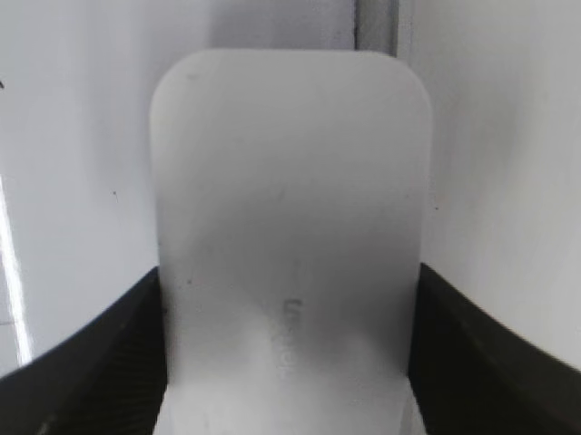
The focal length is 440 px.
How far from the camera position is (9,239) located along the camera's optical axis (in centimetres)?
15.5

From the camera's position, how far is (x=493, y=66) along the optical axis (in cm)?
14.8

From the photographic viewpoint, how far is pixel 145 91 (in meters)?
0.15

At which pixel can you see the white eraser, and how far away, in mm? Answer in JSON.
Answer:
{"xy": [290, 227], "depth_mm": 101}

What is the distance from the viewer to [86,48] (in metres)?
0.14

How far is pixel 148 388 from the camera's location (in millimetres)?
96

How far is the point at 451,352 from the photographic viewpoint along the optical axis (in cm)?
8.6

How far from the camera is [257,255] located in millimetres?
102

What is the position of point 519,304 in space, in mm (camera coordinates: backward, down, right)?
(-163, 38, 83)

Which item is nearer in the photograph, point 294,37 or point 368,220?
point 368,220

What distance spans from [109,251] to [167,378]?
0.06 m

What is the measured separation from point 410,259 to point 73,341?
0.07 metres

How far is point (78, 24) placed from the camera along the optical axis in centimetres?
14.2

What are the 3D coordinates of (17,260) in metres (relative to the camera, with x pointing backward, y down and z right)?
(-0.157, 0.021, -0.096)

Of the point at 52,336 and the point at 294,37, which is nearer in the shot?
the point at 294,37

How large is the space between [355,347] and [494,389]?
0.145 ft

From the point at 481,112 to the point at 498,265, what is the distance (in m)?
0.06

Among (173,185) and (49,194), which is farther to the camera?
(49,194)
